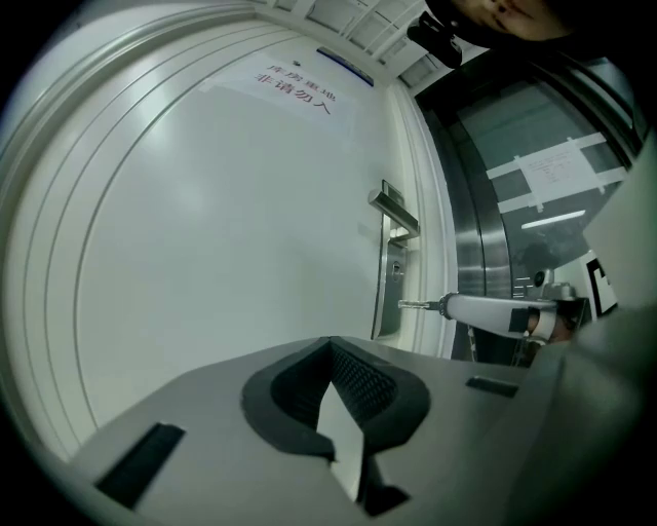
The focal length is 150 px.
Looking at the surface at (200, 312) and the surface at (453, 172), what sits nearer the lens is the surface at (200, 312).
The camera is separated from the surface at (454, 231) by 18.8 in.
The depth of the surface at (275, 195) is 7.5 in.
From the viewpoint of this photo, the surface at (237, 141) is 6.6 in away.
